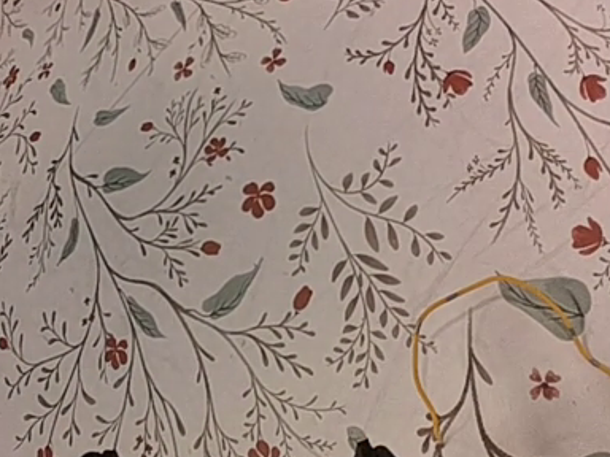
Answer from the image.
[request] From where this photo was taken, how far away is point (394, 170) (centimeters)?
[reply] Approximately 20.3 cm.
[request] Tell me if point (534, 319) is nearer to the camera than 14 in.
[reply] Yes.
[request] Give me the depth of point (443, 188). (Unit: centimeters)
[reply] Its depth is about 19.2 cm.
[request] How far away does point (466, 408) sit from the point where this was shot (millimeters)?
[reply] It's roughly 167 mm from the lens.
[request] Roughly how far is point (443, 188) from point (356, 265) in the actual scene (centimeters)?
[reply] Looks like 4.2 cm.
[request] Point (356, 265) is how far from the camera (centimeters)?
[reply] It's about 19.8 cm away.
